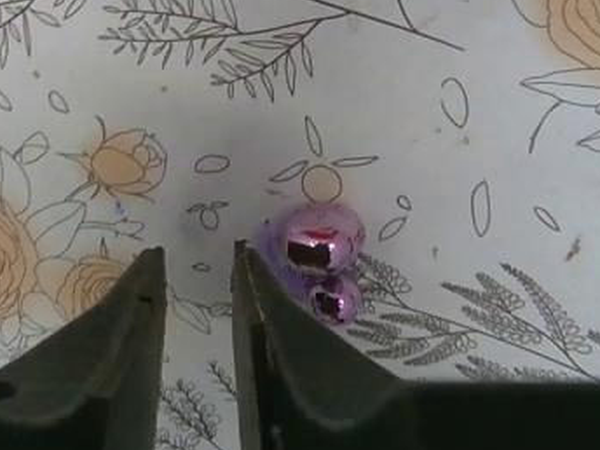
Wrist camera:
pixel (463,126) z-depth (inches) = 6
pixel (410,178) / pixel (208,121) distance (inches) = 2
pixel (34,143) distance to camera (inches) = 6
pixel (410,178) or pixel (20,342) in front = pixel (410,178)
pixel (463,126)–pixel (20,342) distance (inches) = 5
pixel (489,136) distance from lens (inches) = 6
pixel (208,121) depth (from camera) (inches) = 6
